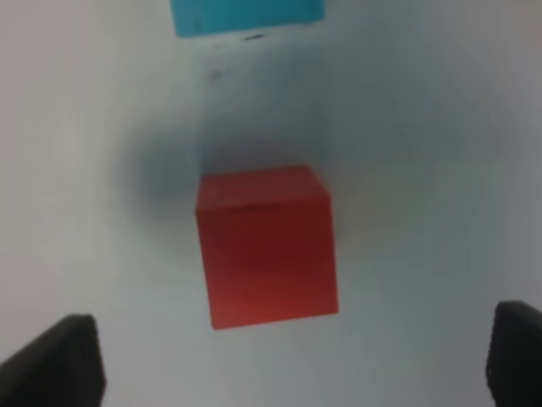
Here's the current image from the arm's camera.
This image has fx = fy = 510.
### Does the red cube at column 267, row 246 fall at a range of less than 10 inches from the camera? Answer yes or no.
Yes

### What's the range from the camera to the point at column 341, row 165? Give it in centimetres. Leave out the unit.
19.2

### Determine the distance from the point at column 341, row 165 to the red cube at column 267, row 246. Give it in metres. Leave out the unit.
0.054

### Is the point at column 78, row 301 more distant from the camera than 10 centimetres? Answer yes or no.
Yes

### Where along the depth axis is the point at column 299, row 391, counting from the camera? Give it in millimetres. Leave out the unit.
215

